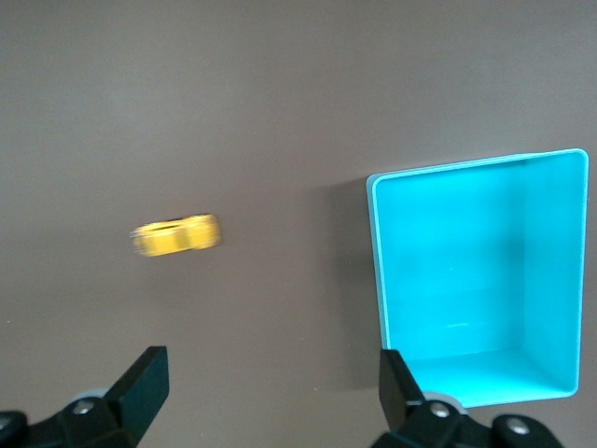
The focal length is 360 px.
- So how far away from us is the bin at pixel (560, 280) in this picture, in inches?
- about 18.3 inches
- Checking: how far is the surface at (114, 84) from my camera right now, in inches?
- about 18.8 inches
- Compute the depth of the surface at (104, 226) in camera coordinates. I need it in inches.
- about 20.6 inches
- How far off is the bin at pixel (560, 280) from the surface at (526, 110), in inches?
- about 9.1 inches
